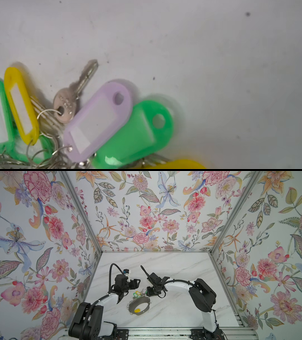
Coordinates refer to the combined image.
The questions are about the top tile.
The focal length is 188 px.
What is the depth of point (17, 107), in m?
0.119
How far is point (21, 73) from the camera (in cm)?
11.9
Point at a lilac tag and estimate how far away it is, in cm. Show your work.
Pixel: (97, 120)
Endpoints: (71, 146), (129, 89)
Span in pixels = √((129 − 71)² + (146 − 89)²) = 81 px
True span ≈ 4.4 cm
Distance from the camera = focal length × true span ÷ span in pixels = 188 × 4.4 ÷ 81 = 10.2 cm
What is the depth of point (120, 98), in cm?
9.3
